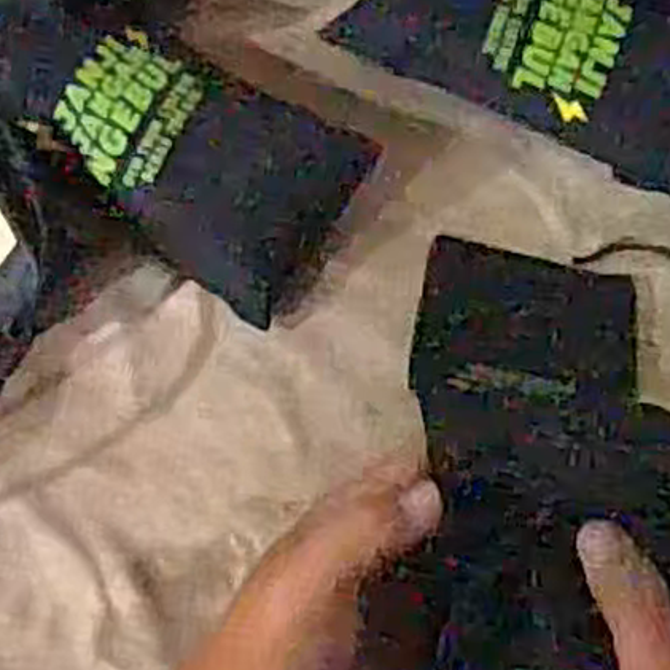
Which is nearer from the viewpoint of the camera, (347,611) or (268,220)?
(347,611)

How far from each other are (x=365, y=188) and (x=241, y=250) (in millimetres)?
64

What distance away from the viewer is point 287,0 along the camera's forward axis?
0.57m

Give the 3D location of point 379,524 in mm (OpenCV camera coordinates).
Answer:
(13, 57, 364)

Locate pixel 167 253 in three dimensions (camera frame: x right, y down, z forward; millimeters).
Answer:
(-76, -37, 530)

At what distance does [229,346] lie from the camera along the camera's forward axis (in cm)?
52.9

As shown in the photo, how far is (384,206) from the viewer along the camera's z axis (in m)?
0.54

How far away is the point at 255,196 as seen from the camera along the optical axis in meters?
0.53

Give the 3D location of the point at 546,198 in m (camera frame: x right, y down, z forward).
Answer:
(0.099, -0.065, 0.558)

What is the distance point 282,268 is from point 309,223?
0.02 m

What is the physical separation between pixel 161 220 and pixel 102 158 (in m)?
0.04

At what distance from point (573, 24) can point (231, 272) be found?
194mm

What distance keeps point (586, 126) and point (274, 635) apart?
0.29 m

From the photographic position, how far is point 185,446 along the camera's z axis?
52.1 cm

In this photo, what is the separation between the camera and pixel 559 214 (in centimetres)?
55.6

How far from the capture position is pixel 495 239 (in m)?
0.55

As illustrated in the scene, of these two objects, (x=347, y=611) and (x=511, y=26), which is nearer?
(x=347, y=611)

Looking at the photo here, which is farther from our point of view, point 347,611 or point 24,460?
point 24,460

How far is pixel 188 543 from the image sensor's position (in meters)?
0.51

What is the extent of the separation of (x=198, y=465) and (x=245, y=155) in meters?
0.14

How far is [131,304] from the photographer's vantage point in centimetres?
53.0
